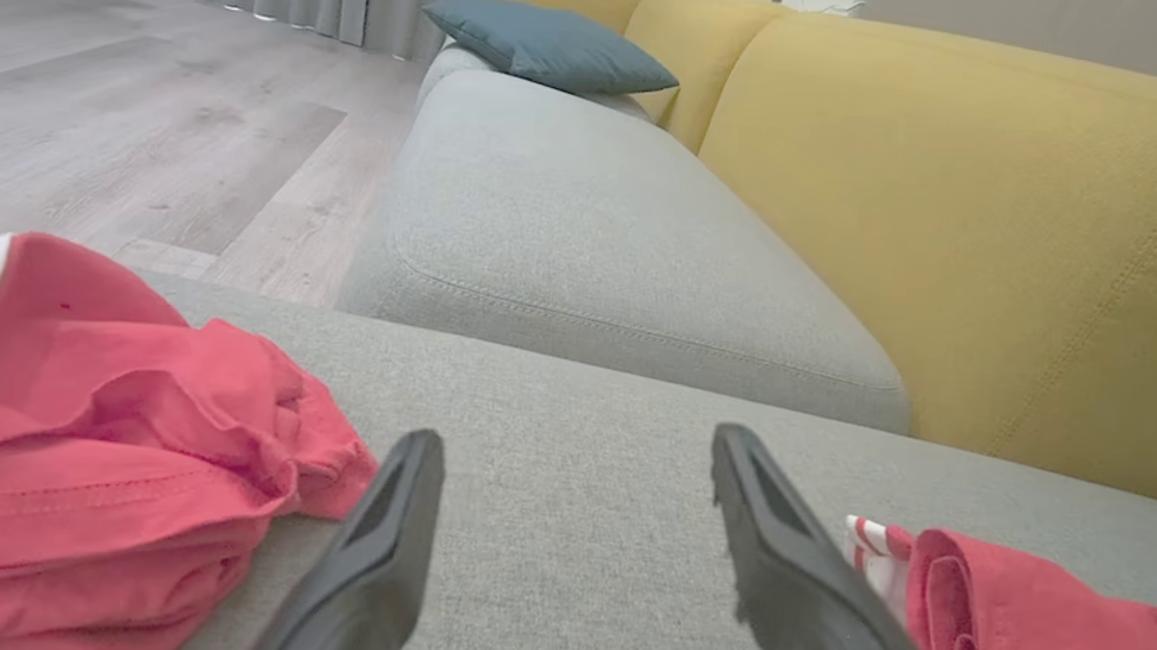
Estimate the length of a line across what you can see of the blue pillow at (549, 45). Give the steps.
Actual size ≈ 64.5 cm
Endpoints: (425, 7), (677, 85)
Size in the image = sqrt((677 - 425)^2 + (85 - 7)^2) = 264 px
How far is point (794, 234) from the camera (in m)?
1.067
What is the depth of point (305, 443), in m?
0.224
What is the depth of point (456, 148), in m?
0.821
